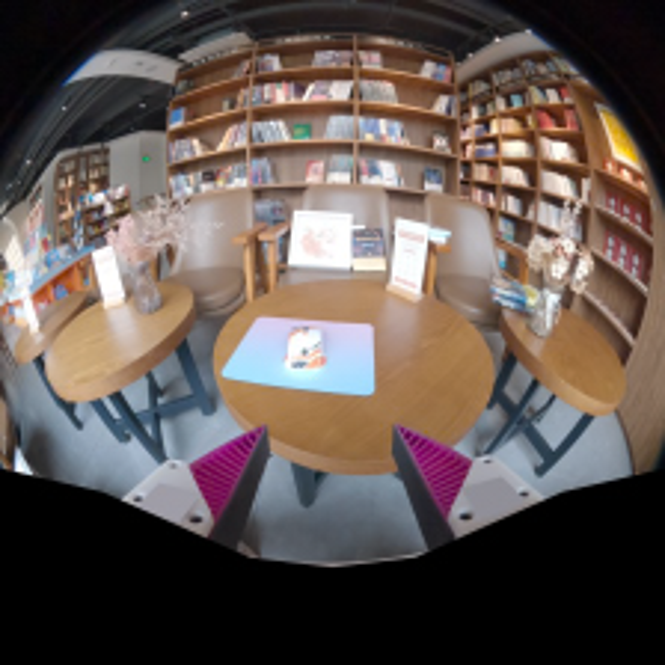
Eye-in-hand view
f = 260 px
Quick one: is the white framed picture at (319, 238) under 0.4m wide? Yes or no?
Yes
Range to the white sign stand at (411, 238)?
~0.633m
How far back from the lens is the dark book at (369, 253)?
~1.150m
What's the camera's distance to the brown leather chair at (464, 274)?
~1.214m
